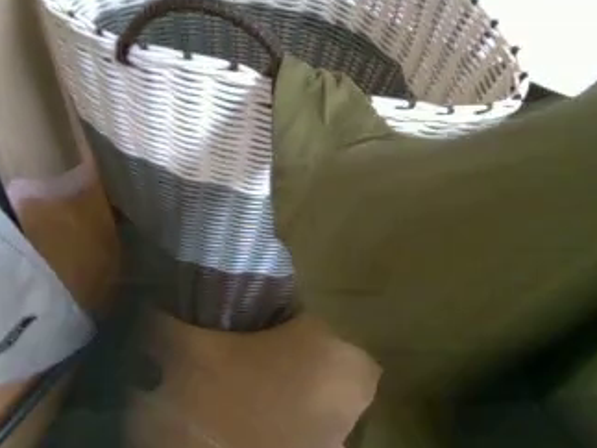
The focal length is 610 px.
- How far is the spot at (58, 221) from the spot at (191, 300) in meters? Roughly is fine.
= 0.29
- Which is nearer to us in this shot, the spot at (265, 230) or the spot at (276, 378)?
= spot at (265, 230)
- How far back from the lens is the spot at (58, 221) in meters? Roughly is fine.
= 0.94
